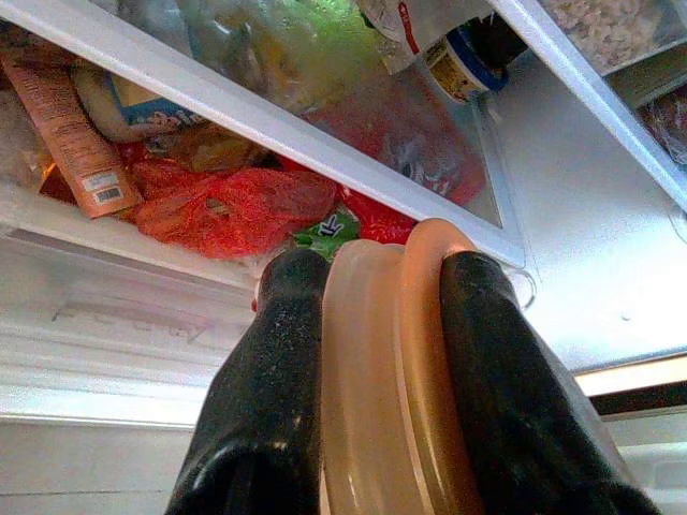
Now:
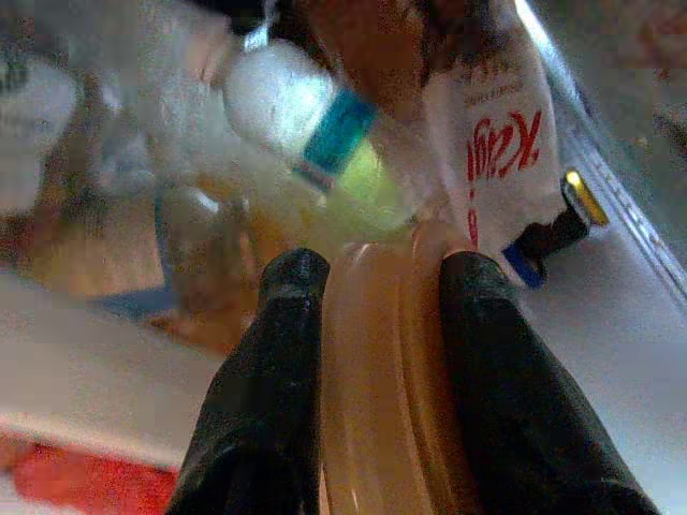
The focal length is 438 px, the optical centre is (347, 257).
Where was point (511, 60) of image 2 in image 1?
out of view
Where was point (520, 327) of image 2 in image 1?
on the gripper
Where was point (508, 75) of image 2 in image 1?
out of view
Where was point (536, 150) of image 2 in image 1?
out of view
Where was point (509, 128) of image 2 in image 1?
out of view
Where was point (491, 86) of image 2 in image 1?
out of view
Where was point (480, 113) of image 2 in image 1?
out of view
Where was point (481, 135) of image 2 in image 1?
out of view
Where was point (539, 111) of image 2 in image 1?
out of view
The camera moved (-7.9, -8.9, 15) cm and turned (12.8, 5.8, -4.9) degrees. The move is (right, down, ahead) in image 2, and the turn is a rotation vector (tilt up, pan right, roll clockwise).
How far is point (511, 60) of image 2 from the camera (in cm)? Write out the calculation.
In image 1: out of view, so can't triangulate
Depth by eye ~ 26.5 cm
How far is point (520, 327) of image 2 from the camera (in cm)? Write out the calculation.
In image 1: it moves with the camera, so can't triangulate
Depth by eye ~ 6.9 cm
